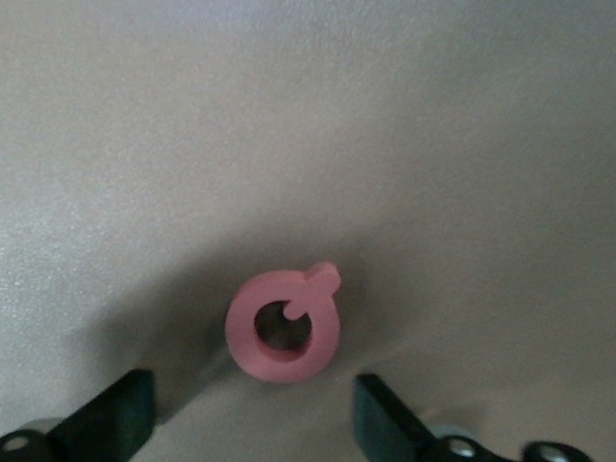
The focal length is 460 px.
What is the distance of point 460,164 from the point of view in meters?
0.131

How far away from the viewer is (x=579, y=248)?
5.44 inches

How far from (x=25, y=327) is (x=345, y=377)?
9.9 centimetres

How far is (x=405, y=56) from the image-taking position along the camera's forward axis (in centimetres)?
12.4

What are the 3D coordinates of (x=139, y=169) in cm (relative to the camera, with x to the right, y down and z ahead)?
(-4.8, -1.7, 12.7)

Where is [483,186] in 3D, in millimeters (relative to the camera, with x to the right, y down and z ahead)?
(50, -13, 133)

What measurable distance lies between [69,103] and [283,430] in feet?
0.382

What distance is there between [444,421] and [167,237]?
10.3cm

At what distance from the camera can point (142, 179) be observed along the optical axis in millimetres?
127

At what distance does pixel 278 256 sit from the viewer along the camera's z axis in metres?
0.134

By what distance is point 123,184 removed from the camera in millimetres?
127

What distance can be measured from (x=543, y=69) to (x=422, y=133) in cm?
3.7

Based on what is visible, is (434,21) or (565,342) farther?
(565,342)

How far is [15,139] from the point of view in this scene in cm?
12.3

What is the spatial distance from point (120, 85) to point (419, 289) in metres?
0.103

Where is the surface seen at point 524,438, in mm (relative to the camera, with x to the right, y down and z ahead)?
(68, 66, 150)

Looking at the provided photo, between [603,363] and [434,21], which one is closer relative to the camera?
[434,21]

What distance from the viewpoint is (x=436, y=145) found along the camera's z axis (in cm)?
13.0

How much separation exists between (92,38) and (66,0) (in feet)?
0.038

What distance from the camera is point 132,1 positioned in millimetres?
118
